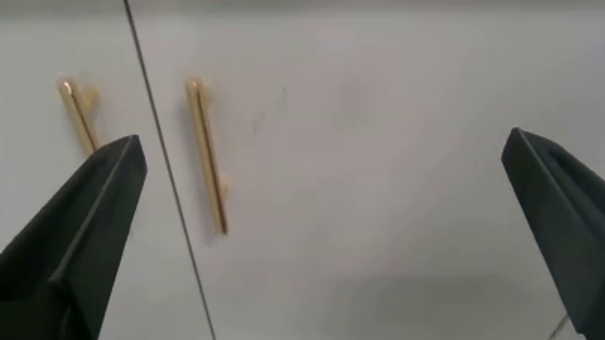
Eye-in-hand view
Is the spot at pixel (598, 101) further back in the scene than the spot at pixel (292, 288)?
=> no
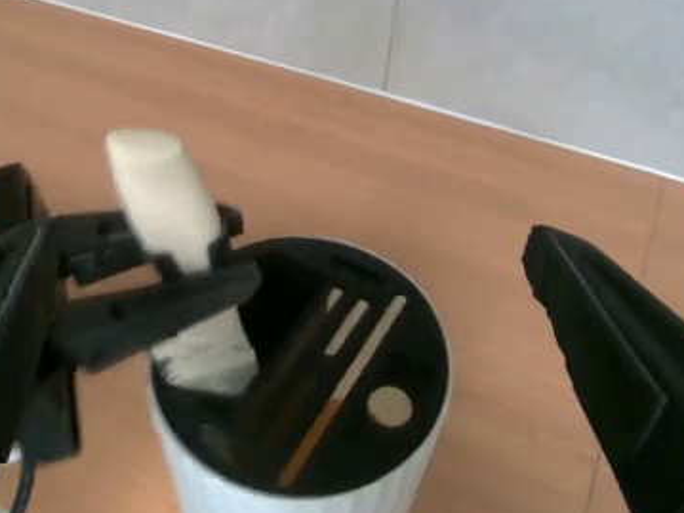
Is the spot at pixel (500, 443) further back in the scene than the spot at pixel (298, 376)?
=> yes
